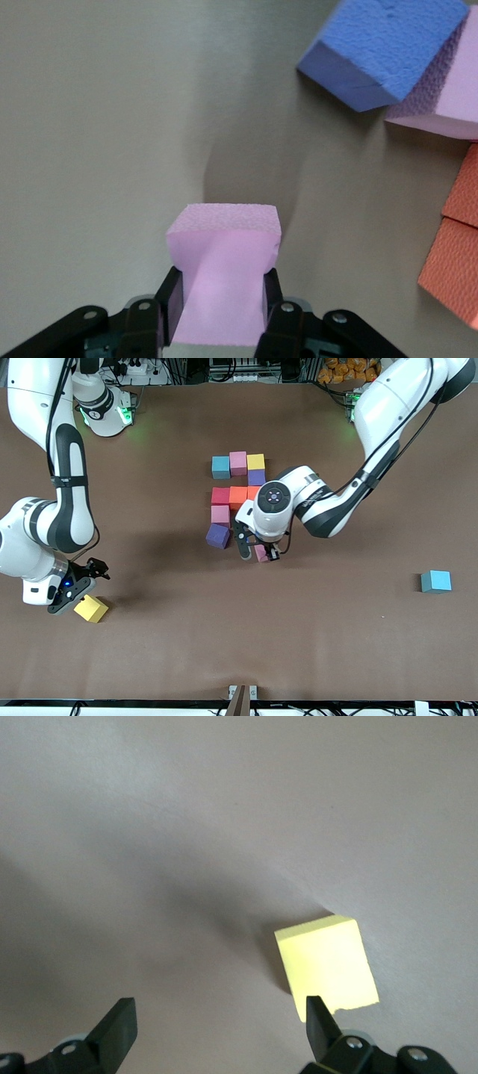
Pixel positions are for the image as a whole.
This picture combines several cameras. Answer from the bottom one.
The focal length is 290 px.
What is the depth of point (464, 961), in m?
0.25
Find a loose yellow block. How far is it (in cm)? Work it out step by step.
Pixel: (326, 970)
Edges: (286, 978), (365, 956)
Apparent size = √((365 - 286)² + (978 - 956)²) = 82 px
Real size ≈ 6.0 cm
Distance = focal length × real size / apparent size = 290 × 6.0 / 82 = 21.2 cm
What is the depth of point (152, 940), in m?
0.28
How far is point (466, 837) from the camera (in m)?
0.26
